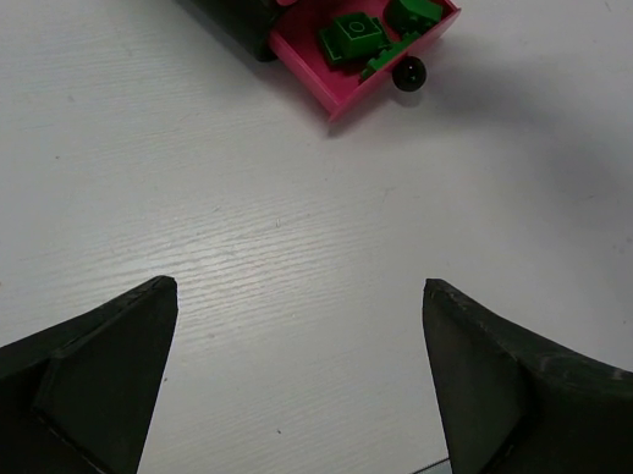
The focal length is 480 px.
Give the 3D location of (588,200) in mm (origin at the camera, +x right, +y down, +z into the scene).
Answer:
(258, -34, 451)

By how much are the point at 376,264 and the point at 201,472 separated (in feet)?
0.638

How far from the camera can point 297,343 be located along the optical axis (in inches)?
13.77

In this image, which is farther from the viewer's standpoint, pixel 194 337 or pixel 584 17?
pixel 584 17

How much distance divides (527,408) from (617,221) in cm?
45.4

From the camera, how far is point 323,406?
339 mm

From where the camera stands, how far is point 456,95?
45.9 centimetres

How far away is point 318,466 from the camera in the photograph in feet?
1.067

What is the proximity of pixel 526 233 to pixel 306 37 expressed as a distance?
10.37 inches

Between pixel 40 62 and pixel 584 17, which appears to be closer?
pixel 40 62

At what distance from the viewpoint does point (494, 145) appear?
0.448 m

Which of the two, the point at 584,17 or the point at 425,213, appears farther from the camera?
the point at 584,17

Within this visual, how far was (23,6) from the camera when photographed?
0.392 metres

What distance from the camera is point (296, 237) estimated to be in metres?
0.376

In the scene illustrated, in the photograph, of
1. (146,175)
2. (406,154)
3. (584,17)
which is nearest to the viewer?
(146,175)

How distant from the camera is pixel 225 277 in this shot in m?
0.354

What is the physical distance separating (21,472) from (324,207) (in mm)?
327

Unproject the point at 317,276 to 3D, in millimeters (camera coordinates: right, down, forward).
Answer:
(0, 30, 369)

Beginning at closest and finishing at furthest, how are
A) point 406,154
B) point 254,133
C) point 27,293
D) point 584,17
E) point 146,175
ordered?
point 27,293
point 146,175
point 254,133
point 406,154
point 584,17

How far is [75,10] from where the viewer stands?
0.401m

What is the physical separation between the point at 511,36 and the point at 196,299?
420mm

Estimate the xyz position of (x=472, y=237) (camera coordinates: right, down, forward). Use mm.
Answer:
(133, 1, 411)

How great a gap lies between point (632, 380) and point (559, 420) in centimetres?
1.6
